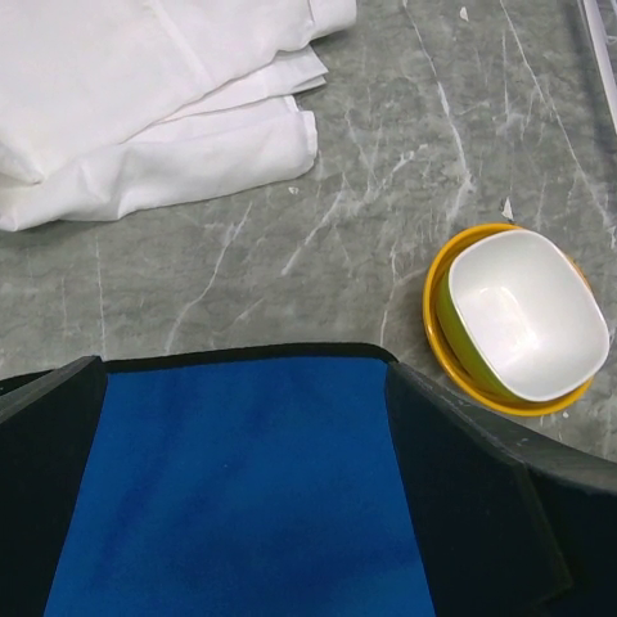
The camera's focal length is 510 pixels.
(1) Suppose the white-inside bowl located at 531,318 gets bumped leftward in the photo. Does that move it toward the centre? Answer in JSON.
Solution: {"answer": "yes"}
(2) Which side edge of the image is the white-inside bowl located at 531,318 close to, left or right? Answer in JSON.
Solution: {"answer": "right"}
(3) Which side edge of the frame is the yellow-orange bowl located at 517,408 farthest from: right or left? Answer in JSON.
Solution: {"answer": "left"}
